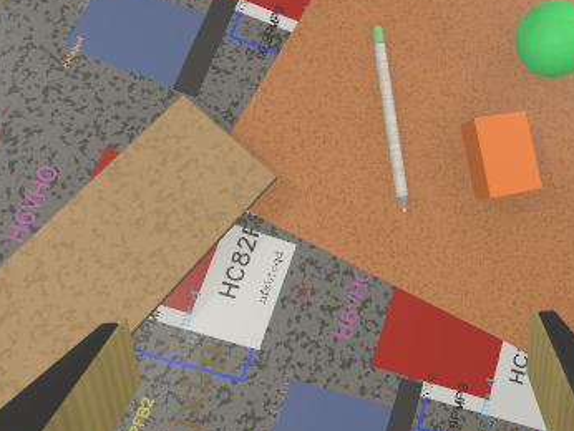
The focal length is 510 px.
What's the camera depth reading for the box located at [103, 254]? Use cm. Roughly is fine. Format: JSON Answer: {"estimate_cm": 33}
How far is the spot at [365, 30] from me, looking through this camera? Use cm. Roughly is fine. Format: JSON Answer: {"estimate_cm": 35}
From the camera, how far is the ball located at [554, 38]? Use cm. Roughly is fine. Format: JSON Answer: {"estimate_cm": 30}
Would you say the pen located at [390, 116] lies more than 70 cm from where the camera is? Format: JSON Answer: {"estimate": false}
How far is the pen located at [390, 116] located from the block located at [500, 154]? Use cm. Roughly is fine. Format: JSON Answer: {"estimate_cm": 8}
